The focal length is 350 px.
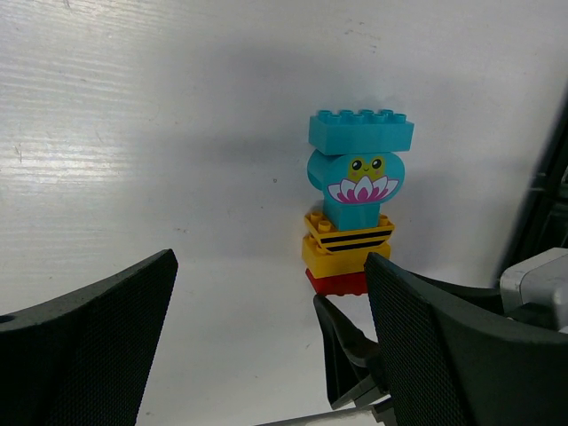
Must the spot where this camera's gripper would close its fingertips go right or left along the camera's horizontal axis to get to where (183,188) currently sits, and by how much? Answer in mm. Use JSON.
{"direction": "left", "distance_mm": 62}

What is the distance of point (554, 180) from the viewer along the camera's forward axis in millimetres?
298

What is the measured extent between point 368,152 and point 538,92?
175mm

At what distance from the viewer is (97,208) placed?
8.88 inches

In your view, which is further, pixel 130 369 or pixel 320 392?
pixel 320 392

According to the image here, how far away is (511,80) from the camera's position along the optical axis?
0.886 feet

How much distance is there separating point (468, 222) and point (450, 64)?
148 mm

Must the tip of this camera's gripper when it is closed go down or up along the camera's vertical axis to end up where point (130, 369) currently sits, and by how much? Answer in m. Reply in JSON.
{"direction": "down", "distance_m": 0.031}

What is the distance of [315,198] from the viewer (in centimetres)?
26.7

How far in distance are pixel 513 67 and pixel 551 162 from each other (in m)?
0.10

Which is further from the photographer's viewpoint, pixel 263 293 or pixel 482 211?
pixel 482 211

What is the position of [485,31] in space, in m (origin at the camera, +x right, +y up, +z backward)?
(0.145, 0.132, -0.246)

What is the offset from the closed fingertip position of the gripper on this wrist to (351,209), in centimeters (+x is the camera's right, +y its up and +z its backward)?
(5.3, 2.2, -9.4)

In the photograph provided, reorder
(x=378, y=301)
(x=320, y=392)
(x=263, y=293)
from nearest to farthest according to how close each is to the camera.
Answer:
(x=378, y=301) < (x=263, y=293) < (x=320, y=392)

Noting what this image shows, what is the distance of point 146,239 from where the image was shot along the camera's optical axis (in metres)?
0.24

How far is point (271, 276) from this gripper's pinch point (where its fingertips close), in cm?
14.3

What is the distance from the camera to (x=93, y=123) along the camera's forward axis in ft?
0.67

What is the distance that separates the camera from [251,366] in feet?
1.08

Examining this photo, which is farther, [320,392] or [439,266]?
[320,392]

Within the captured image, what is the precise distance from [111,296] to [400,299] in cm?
8.5

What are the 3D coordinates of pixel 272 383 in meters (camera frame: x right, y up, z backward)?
(-0.010, -0.170, -0.349)

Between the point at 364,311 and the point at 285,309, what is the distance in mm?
84

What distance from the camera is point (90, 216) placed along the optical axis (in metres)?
0.23

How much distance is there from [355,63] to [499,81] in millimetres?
125

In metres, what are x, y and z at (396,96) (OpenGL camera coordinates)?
(0.082, 0.086, -0.249)

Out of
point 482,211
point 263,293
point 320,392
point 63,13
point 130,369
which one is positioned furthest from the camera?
point 320,392

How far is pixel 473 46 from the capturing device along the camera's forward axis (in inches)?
9.79
